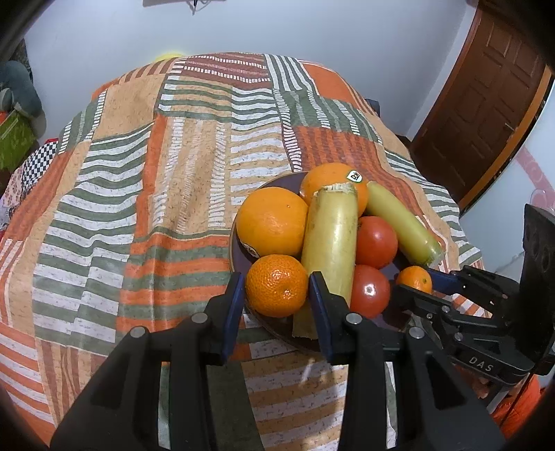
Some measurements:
[request] What's the distance from my viewpoint to the spot at pixel (407, 307)?
[A] 290 millimeters
[B] 132 millimeters
[reply] [B]
[request] What's the distance from my viewpoint to the spot at pixel (343, 74)?
[A] 2221 millimeters
[B] 540 millimeters
[C] 1096 millimeters
[D] 4503 millimeters
[reply] [C]
[request] What's the distance from my viewpoint to the spot at pixel (246, 63)?
[A] 174 millimeters
[B] 363 millimeters
[reply] [B]
[request] What's the distance from my viewpoint to the spot at pixel (103, 204)?
[A] 186 millimeters
[B] 90 millimeters
[reply] [A]
[request] What's the distance from my viewpoint to the spot at pixel (192, 62)?
[A] 301 millimeters
[B] 1428 millimeters
[C] 656 millimeters
[reply] [A]
[request] What's the distance from my viewpoint to the spot at pixel (166, 184)?
[A] 664 millimeters
[B] 439 millimeters
[C] 192 millimeters
[D] 290 millimeters
[reply] [C]
[request] Please tell me the depth of the spot at pixel (345, 332) as seen from the camera.
[A] 33 millimeters
[B] 71 millimeters
[reply] [B]
